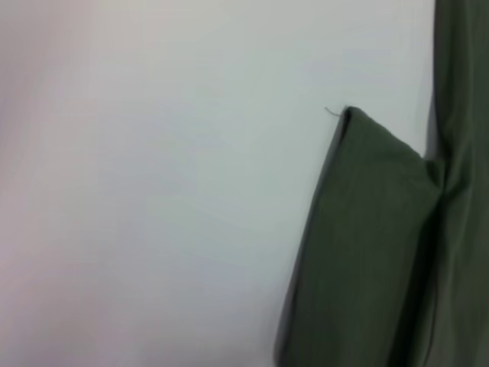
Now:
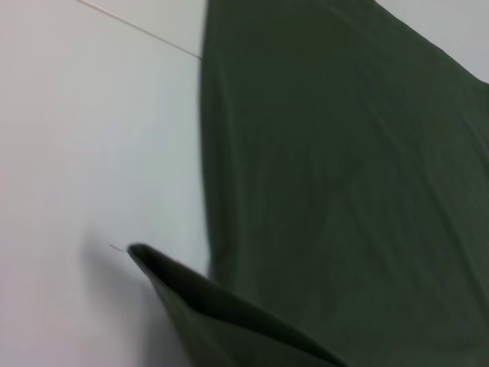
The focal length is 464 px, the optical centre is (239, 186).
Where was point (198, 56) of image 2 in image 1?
out of view
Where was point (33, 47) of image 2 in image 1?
out of view
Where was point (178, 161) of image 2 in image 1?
[423, 16]
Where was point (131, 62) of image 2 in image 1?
out of view
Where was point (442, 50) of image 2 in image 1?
out of view
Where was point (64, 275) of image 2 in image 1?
[331, 60]
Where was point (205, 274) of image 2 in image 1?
[425, 129]
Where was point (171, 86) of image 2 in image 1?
out of view
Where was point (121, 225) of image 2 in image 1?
[375, 44]
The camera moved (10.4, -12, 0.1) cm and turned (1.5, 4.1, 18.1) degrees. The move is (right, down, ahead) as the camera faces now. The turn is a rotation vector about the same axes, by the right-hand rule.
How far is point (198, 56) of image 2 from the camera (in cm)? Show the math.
In image 1: out of view, so can't triangulate
Estimated depth ≈ 37.9 cm
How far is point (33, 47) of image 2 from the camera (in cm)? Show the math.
In image 1: out of view, so can't triangulate
Estimated depth ≈ 29.4 cm
